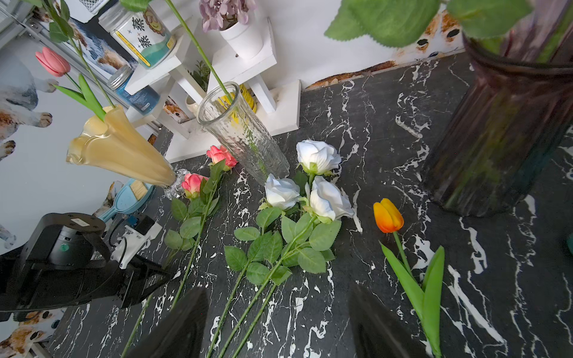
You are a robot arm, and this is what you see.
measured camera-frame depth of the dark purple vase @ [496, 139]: 17.4 cm.
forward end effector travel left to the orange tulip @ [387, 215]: 16.7 cm.
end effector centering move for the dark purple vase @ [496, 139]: Right 18.8 cm, up 4.1 cm.
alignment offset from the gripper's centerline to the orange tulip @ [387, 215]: Right 15.0 cm, down 7.6 cm.
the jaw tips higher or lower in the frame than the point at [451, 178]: Lower.
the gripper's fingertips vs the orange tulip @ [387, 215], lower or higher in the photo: Lower.
